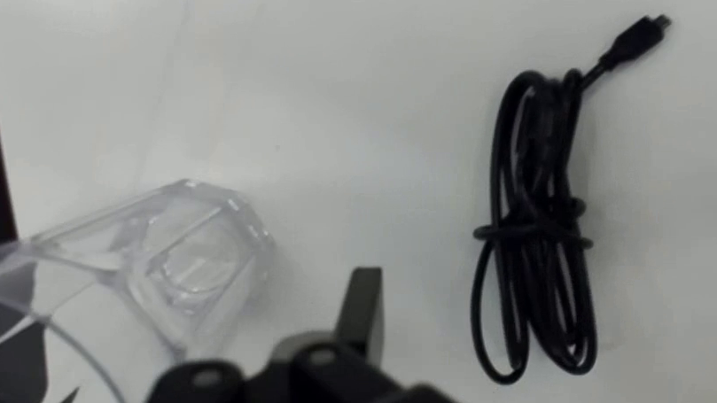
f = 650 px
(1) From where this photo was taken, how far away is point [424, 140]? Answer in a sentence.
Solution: That's 296 mm.
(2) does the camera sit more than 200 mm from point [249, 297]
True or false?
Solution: True
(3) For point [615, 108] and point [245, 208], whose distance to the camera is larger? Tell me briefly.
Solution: Point [245, 208], I'd say.
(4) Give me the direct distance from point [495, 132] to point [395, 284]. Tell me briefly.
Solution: Around 93 mm, point to point.
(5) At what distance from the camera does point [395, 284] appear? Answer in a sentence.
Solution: It's roughly 319 mm from the lens.
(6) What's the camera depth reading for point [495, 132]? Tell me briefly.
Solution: Around 274 mm.
